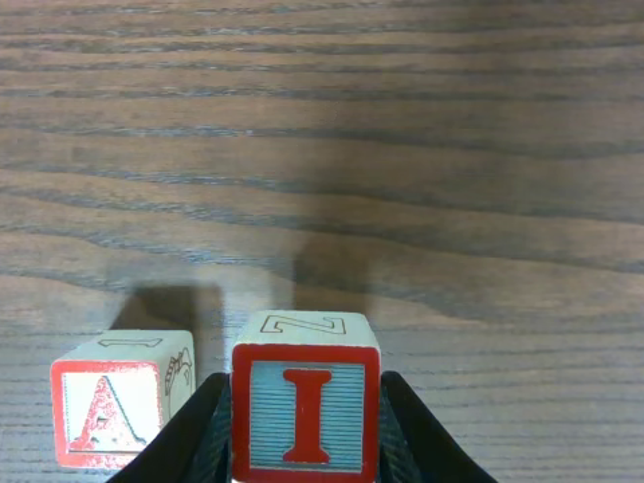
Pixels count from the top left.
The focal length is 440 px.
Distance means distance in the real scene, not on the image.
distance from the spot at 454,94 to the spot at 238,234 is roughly 0.08m
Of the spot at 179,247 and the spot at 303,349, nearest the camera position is the spot at 303,349.
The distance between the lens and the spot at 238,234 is 0.14m.
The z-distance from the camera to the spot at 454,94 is 0.13m.
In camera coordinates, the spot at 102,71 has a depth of 0.13m.
